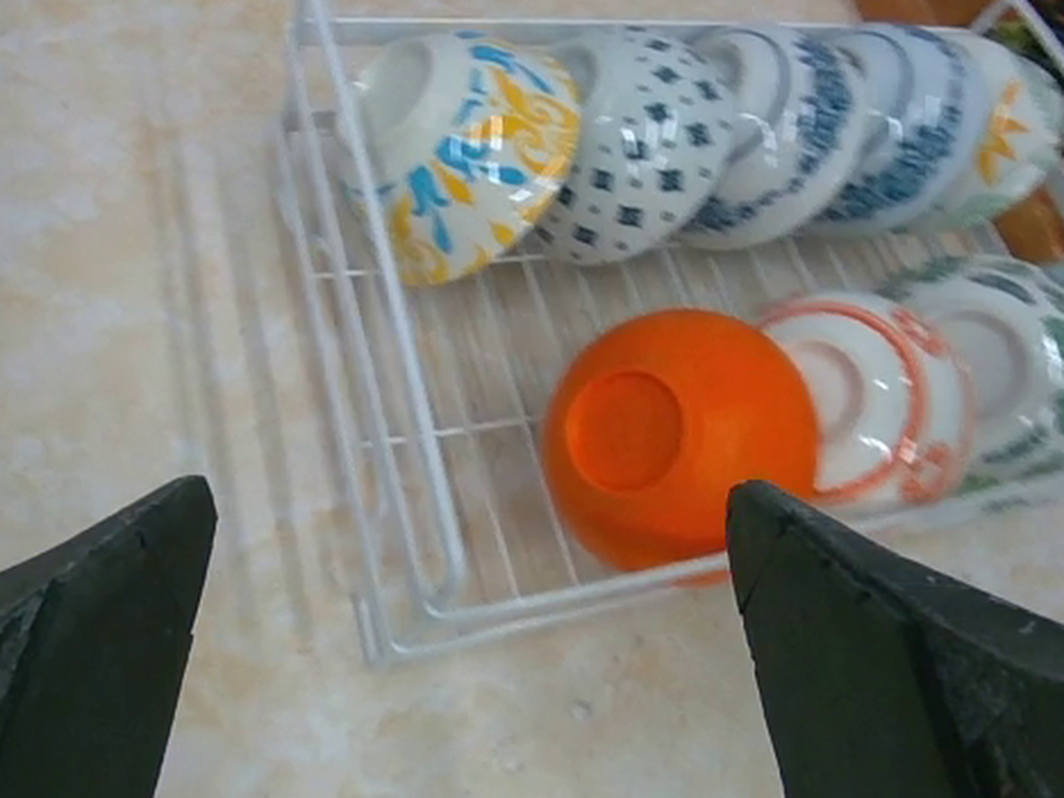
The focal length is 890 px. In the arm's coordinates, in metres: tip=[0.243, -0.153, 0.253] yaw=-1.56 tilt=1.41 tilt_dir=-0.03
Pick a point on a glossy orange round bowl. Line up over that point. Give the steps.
Glossy orange round bowl: pixel (683, 405)
Going straight down, the gripper lands at: (325, 738)
Offset right in the picture ≈ 0.103 m
Offset up in the picture ≈ 0.094 m
Picture right, in the arm's axes = (cos(yaw), sin(yaw)) = (cos(-1.56), sin(-1.56)) = (0.011, -1.000)
Picture up, in the arm's axes = (-sin(yaw), cos(yaw)) = (1.000, 0.011)
Move = offset right × picture right + offset up × picture up = 0.103 × (0.011, -1.000) + 0.094 × (1.000, 0.011) = (0.095, -0.102) m
New position = tip + move = (0.243, -0.153) + (0.095, -0.102) = (0.338, -0.255) m
Distance to move = √(0.095² + (-0.102)²) = 0.139 m
Lined up before the move (within 0.02 m)? 0.139 ≥ 0.02, so no
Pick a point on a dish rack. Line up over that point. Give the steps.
Dish rack: pixel (439, 371)
Going straight down, the gripper lands at: (325, 738)
Offset right in the picture ≈ 0.042 m
Offset up in the picture ≈ 0.174 m
Picture right, in the arm's axes = (cos(yaw), sin(yaw)) = (cos(-1.56), sin(-1.56)) = (0.011, -1.000)
Picture up, in the arm's axes = (-sin(yaw), cos(yaw)) = (1.000, 0.011)
Move = offset right × picture right + offset up × picture up = 0.042 × (0.011, -1.000) + 0.174 × (1.000, 0.011) = (0.174, -0.040) m
New position = tip + move = (0.243, -0.153) + (0.174, -0.040) = (0.417, -0.193) m
Distance to move = √(0.174² + (-0.040)²) = 0.179 m
Lined up before the move (within 0.02 m)? 0.179 ≥ 0.02, so no
